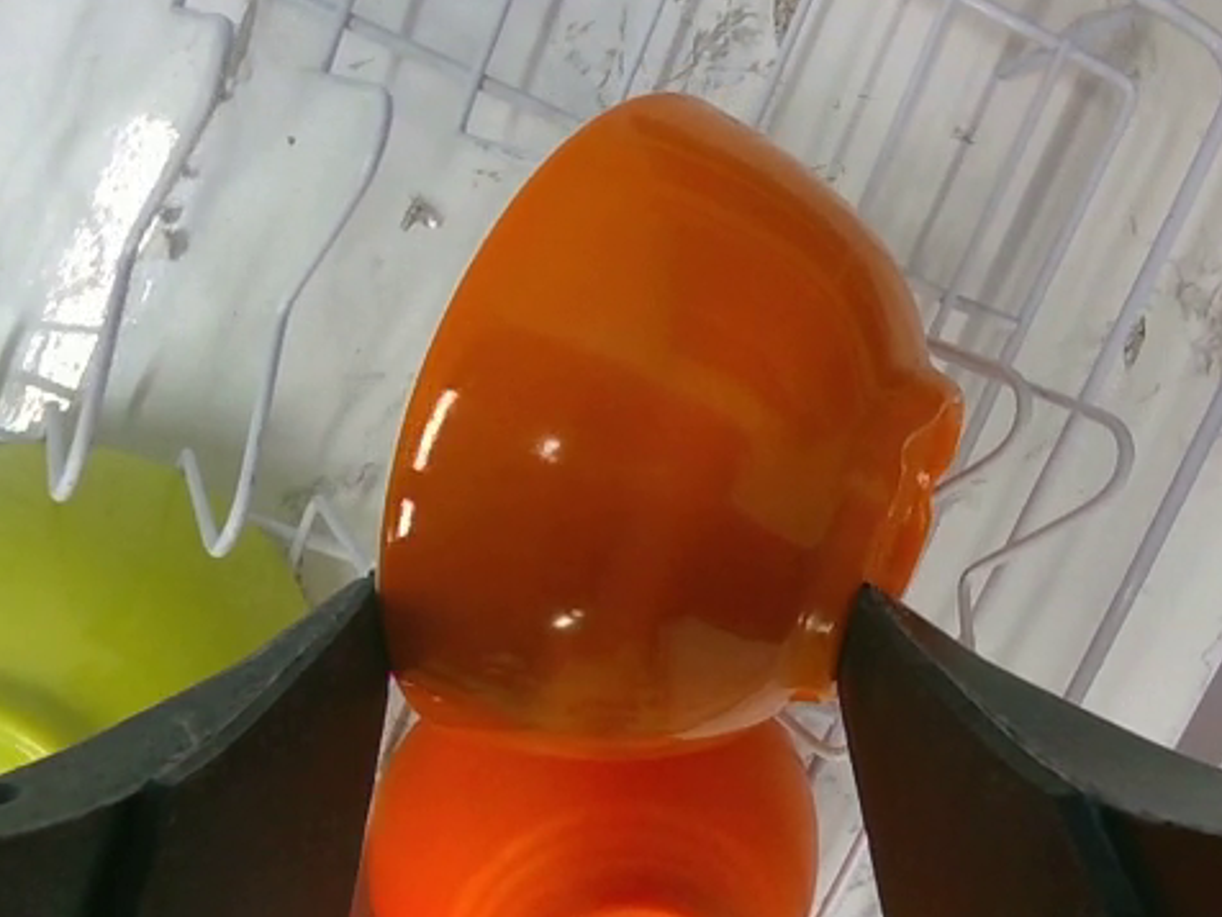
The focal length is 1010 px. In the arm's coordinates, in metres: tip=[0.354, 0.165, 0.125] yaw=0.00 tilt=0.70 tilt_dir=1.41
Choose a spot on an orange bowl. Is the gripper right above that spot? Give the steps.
Orange bowl: pixel (679, 425)
Going straight down, the gripper lands at: (614, 607)
Error right in the picture ≈ 0.006 m
Error up in the picture ≈ 0.030 m
Picture right, in the arm's axes = (cos(yaw), sin(yaw)) = (cos(0.00), sin(0.00)) = (1.000, 0.000)
Picture up, in the arm's axes = (-sin(yaw), cos(yaw)) = (0.000, 1.000)
Move = error right × picture right + error up × picture up = 0.006 × (1.000, 0.000) + 0.030 × (0.000, 1.000) = (0.006, 0.030) m
Target = tip + move = (0.354, 0.165) + (0.006, 0.030) = (0.360, 0.195) m
Distance to move = √(0.006² + 0.030²) = 0.031 m
Lined up (within 0.02 m)? 0.031 ≥ 0.02, so no
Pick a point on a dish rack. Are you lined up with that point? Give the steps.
Dish rack: pixel (229, 104)
Going straight down, the gripper lands at: (614, 607)
Error right in the picture ≈ -0.075 m
Error up in the picture ≈ 0.089 m
Picture right, in the arm's axes = (cos(yaw), sin(yaw)) = (cos(0.00), sin(0.00)) = (1.000, 0.000)
Picture up, in the arm's axes = (-sin(yaw), cos(yaw)) = (0.000, 1.000)
Move = error right × picture right + error up × picture up = -0.075 × (1.000, 0.000) + 0.089 × (0.000, 1.000) = (-0.075, 0.089) m
Target = tip + move = (0.354, 0.165) + (-0.075, 0.089) = (0.279, 0.254) m
Distance to move = √((-0.075)² + 0.089²) = 0.116 m
Lined up (within 0.02 m)? 0.116 ≥ 0.02, so no
